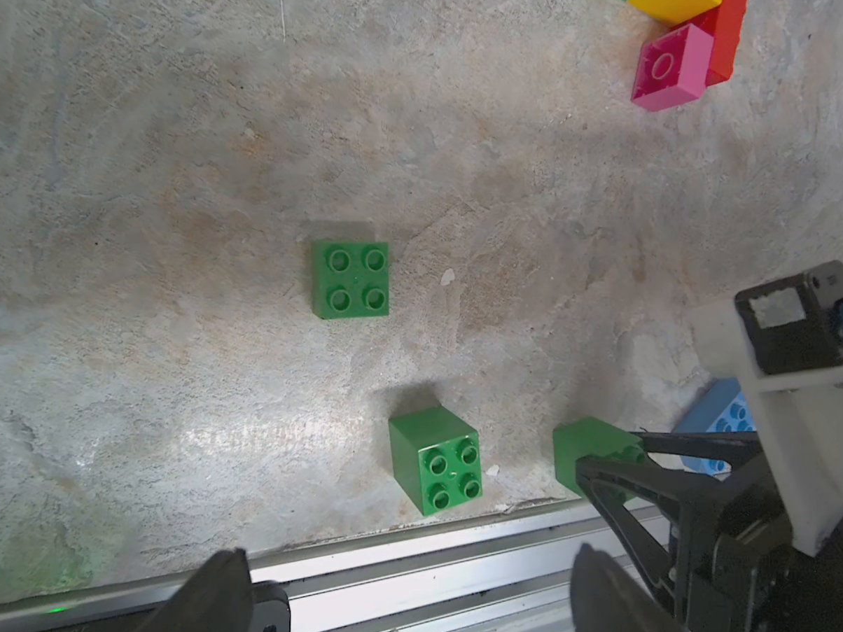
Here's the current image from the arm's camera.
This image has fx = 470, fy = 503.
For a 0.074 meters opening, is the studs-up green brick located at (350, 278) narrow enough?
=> Yes
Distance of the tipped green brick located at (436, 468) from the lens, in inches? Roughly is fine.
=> 8 inches
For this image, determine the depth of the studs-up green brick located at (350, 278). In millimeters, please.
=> 206 millimeters
